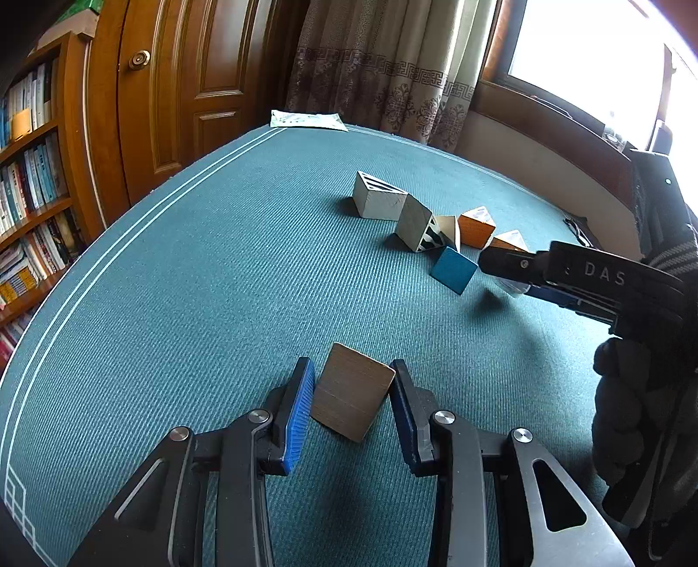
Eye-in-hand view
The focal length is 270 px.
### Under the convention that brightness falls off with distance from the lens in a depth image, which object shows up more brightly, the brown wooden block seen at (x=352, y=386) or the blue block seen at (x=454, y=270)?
the brown wooden block

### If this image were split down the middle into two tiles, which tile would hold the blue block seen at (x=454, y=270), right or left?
right

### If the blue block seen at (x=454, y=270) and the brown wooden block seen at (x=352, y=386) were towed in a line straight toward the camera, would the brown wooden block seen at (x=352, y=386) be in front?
yes

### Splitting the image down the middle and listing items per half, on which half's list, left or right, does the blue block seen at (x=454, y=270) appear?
right

